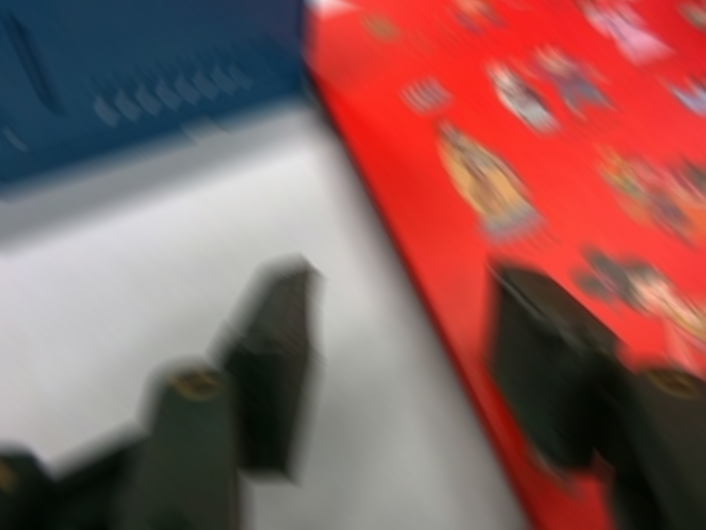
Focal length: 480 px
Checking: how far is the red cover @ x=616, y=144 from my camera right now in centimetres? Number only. 13.5
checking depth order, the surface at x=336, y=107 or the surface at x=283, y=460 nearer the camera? surface at x=283, y=460
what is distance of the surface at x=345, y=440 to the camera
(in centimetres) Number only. 11.3
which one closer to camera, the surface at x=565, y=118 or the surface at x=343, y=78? surface at x=565, y=118
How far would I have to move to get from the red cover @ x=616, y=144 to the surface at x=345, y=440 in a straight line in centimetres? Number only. 11.1
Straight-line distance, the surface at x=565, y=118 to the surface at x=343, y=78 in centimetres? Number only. 7.7
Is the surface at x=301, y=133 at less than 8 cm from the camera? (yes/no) No.
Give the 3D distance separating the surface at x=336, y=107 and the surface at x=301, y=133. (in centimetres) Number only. 1.7
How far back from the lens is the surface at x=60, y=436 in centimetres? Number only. 10.7
